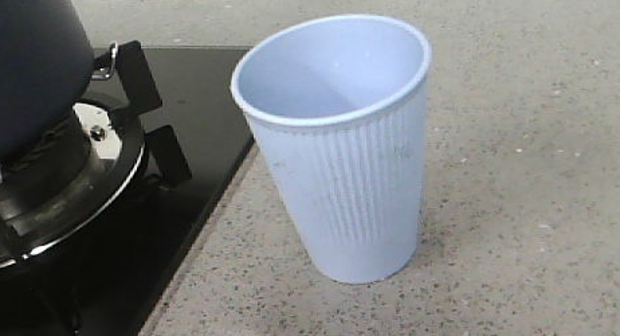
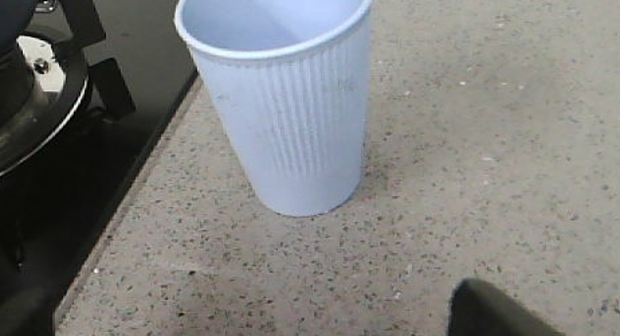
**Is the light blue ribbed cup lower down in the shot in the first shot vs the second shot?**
Yes

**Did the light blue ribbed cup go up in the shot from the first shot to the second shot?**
Yes

